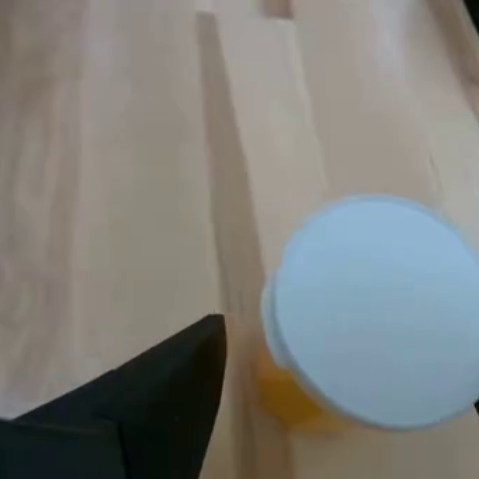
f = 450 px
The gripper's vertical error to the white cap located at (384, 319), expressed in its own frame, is 2.0 cm up.
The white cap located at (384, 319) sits 7.5 cm from the camera.
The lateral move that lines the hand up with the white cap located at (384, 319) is 0.3 cm to the right.
